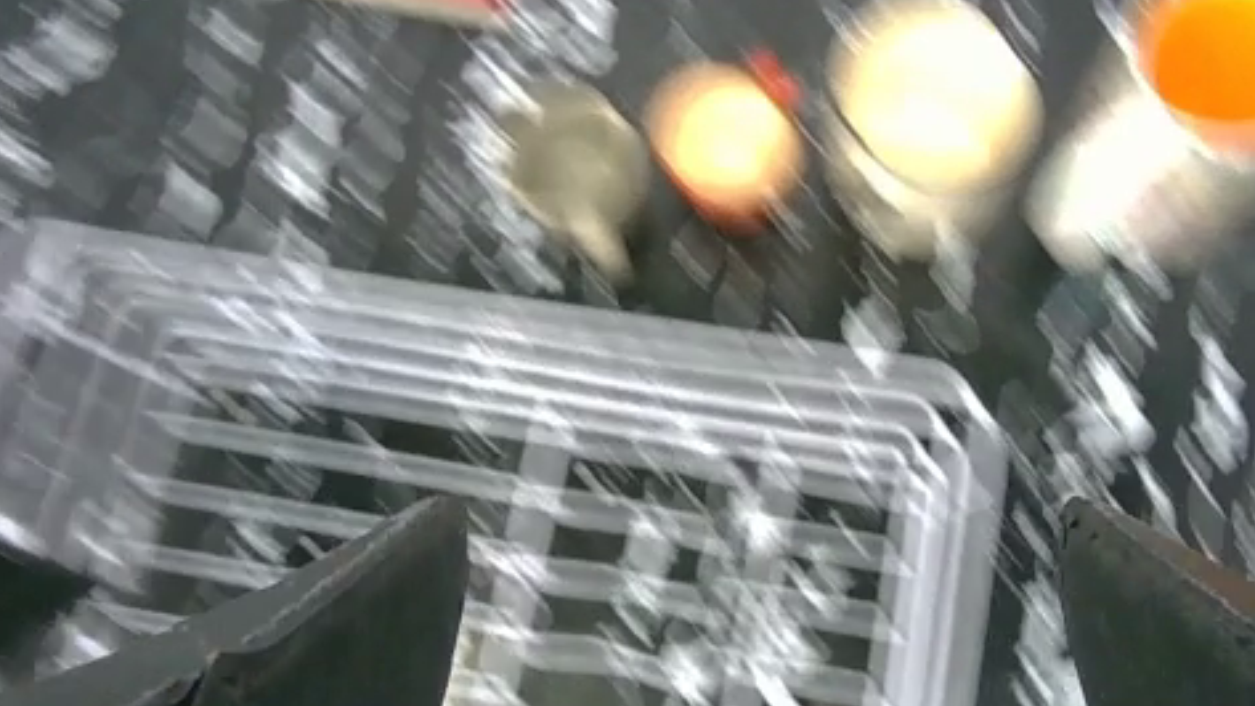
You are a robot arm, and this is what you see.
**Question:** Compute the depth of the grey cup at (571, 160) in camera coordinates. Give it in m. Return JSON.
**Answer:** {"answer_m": 0.512}

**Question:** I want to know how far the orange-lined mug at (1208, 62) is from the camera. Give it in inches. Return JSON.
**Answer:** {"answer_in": 17.5}

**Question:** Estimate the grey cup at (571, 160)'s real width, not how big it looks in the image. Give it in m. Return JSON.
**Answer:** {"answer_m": 0.066}

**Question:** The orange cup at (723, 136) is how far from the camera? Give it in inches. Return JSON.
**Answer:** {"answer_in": 19.7}

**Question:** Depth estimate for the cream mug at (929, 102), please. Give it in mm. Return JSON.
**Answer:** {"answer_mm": 481}

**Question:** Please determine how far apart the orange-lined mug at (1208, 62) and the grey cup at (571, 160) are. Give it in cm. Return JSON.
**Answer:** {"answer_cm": 29.5}

